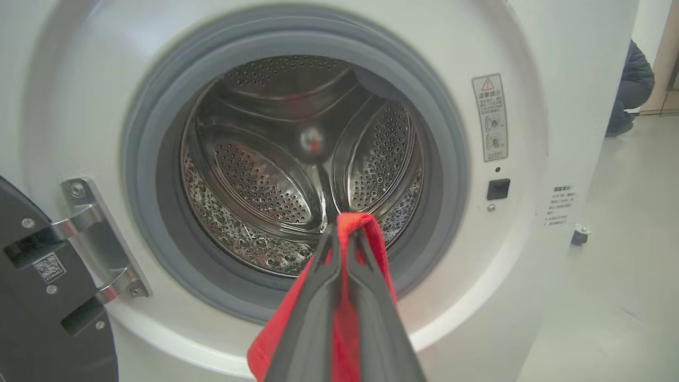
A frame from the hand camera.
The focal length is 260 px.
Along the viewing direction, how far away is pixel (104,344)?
22.7 centimetres
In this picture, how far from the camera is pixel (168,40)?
18.3 centimetres
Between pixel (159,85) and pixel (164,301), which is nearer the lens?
pixel (159,85)
